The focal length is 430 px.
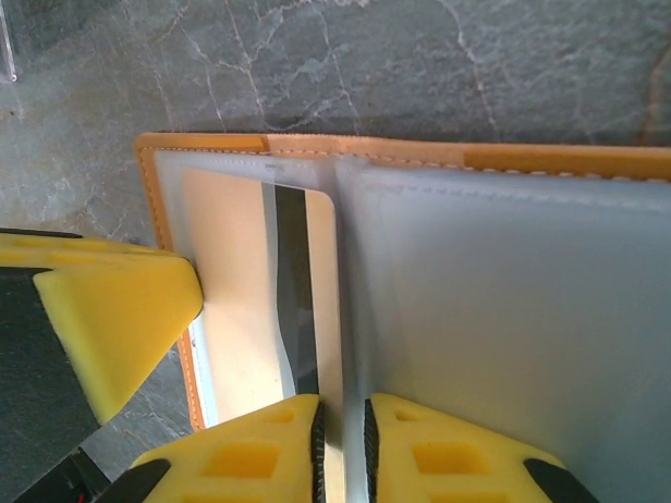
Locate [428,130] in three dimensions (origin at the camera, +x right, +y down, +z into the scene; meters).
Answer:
(0.015, -0.019, 0.067)

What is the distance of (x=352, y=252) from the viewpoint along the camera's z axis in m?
0.079

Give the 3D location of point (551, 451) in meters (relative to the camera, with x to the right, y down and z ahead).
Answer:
(0.034, 0.031, 0.065)

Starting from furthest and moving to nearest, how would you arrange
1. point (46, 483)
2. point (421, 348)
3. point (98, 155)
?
point (46, 483) → point (98, 155) → point (421, 348)

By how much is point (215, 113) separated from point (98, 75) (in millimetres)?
56

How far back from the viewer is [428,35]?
0.062 m

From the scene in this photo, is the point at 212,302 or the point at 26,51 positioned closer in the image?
the point at 212,302

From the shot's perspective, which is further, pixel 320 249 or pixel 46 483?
pixel 46 483

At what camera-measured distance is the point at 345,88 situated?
74 mm

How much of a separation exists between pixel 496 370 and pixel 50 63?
0.169 metres

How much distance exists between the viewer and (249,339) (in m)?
0.113

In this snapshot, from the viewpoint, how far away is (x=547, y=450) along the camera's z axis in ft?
0.214

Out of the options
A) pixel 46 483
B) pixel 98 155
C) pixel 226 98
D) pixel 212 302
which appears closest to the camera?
pixel 226 98

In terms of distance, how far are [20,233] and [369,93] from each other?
0.105 m

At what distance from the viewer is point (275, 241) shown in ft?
0.303

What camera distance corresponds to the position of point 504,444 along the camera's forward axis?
0.066 m

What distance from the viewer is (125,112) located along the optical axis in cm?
12.6

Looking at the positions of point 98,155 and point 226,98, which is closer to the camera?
point 226,98

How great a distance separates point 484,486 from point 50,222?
22.6cm

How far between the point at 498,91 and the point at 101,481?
438 mm

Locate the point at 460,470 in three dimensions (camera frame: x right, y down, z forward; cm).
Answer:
(2.0, 3.6, 6.9)

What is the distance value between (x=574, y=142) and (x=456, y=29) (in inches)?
0.88

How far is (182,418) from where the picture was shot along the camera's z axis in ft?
0.615
